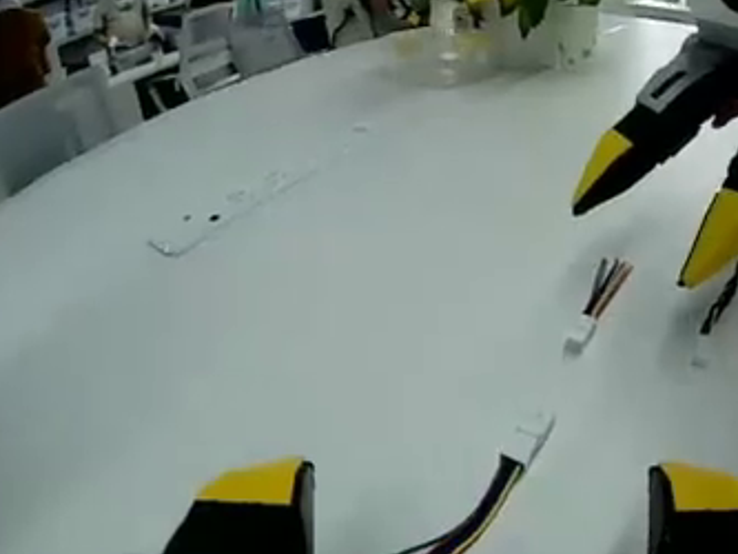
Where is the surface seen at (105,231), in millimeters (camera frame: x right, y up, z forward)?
(-278, 41, 428)

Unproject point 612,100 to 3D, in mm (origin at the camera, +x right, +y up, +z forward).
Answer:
(299, 225, 501)

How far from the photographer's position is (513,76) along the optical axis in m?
0.650

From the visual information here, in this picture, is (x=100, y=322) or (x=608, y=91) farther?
(x=608, y=91)

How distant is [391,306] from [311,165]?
24.6cm

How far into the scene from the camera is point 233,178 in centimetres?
46.5

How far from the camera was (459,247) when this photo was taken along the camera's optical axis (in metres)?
0.290

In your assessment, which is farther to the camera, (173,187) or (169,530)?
(173,187)

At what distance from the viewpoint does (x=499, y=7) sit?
578 millimetres

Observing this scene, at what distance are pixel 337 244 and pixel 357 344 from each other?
3.96 inches

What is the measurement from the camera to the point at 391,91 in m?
0.655

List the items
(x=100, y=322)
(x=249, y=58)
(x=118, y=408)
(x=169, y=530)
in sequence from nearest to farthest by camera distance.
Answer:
1. (x=169, y=530)
2. (x=118, y=408)
3. (x=100, y=322)
4. (x=249, y=58)

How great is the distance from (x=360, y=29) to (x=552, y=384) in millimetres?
1417

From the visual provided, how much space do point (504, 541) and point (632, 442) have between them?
6.6cm

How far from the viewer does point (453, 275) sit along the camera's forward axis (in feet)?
0.874

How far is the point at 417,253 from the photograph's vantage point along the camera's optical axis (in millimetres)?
293

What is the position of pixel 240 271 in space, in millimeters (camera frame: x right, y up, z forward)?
(-90, 3, 315)

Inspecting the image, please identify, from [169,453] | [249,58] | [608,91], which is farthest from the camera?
[249,58]

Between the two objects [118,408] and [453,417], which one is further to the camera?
[118,408]

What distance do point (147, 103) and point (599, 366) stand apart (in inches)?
116.29

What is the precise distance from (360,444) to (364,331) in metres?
0.070

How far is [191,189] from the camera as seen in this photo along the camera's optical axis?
464 millimetres

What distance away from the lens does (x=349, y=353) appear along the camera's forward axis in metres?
0.232
